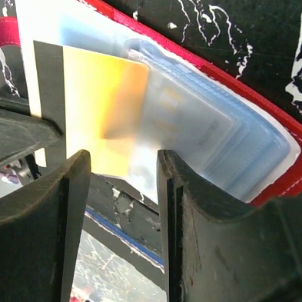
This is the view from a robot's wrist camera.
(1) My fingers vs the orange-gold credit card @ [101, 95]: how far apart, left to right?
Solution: left: 1.0 centimeters
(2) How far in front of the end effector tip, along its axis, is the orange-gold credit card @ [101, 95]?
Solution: approx. 1.7 centimeters
